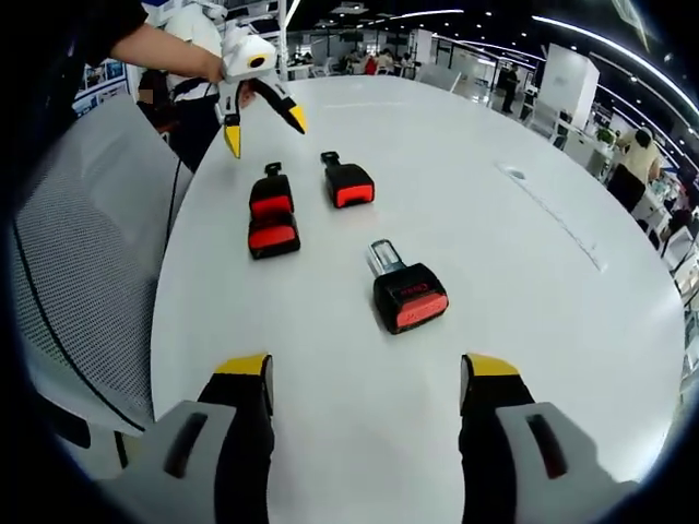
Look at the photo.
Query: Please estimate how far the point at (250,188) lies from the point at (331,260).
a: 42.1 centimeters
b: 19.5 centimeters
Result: b: 19.5 centimeters
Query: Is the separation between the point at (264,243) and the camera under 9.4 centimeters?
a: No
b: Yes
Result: a: No
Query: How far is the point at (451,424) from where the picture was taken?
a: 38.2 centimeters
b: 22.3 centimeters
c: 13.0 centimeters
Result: c: 13.0 centimeters
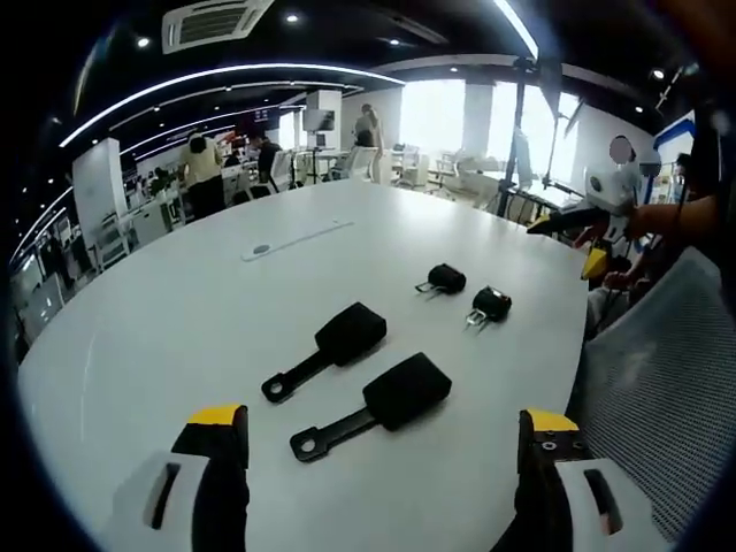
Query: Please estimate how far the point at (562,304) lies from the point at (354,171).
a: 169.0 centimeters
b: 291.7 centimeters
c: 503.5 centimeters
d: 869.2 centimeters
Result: b: 291.7 centimeters
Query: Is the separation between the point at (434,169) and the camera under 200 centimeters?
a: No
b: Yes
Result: a: No
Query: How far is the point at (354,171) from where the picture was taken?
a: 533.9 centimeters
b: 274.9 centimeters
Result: b: 274.9 centimeters
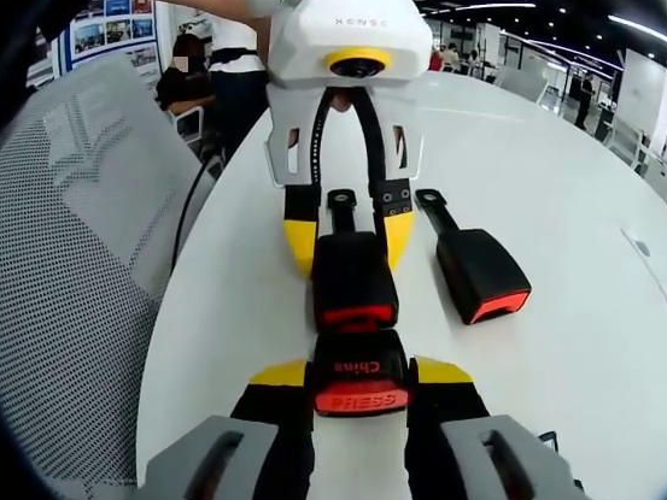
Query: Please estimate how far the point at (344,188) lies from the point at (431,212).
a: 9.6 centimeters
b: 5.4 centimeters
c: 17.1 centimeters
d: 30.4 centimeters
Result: a: 9.6 centimeters
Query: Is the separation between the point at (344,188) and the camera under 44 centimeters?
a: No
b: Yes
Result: b: Yes
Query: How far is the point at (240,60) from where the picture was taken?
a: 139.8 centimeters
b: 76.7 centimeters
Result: b: 76.7 centimeters
